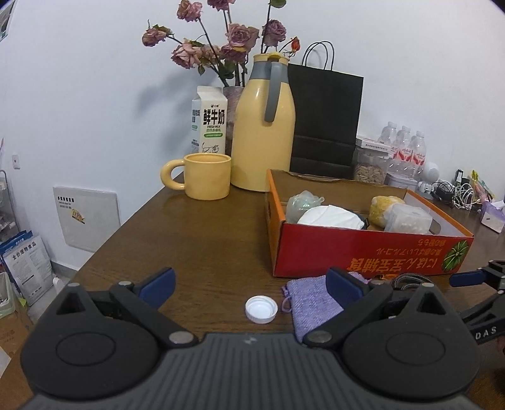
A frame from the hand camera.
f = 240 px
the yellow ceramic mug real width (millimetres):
141
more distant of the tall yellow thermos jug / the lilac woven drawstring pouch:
tall yellow thermos jug
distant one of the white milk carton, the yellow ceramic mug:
white milk carton
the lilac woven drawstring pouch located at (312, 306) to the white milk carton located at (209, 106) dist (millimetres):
502
